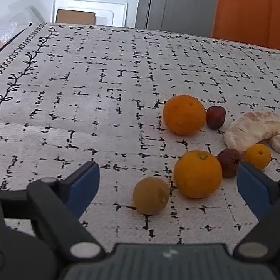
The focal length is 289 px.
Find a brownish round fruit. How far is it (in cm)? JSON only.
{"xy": [151, 195], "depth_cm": 19.1}
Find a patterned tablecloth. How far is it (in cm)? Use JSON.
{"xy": [96, 88], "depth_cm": 33.4}
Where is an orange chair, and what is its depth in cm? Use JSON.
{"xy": [269, 18], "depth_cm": 89.8}
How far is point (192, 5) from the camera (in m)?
1.751
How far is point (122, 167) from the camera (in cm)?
23.5
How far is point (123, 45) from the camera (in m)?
0.480
